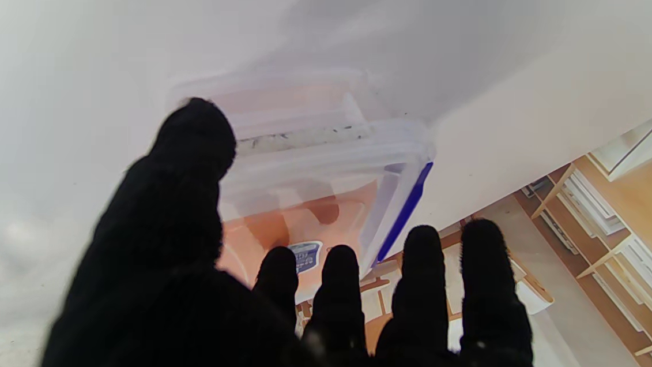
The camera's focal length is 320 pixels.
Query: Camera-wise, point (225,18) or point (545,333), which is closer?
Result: Point (225,18), by the look of it.
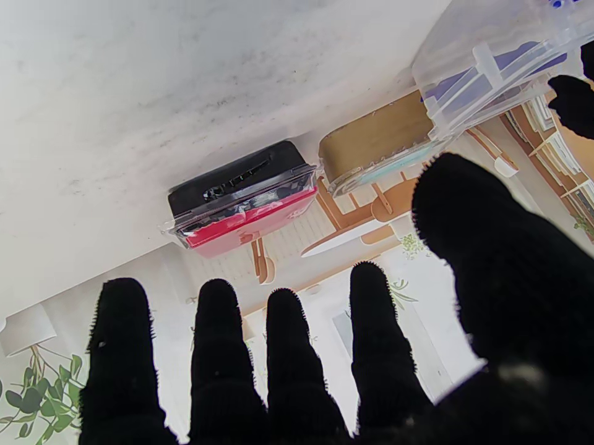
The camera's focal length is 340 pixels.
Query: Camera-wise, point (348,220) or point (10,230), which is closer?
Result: Point (10,230), by the look of it.
